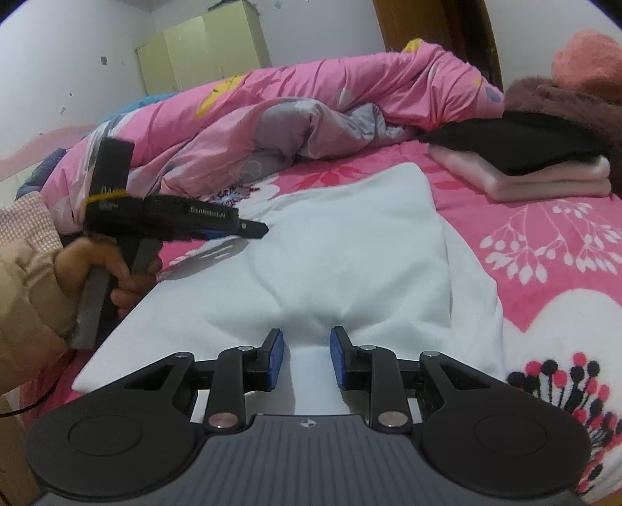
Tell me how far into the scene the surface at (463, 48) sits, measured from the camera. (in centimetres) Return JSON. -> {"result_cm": 175.6}
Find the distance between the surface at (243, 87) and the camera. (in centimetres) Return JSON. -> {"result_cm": 56.1}
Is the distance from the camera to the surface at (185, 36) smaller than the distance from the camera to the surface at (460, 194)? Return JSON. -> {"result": false}
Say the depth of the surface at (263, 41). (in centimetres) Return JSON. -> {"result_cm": 193.8}
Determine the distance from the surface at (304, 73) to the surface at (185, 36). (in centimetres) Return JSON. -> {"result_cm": 198.2}
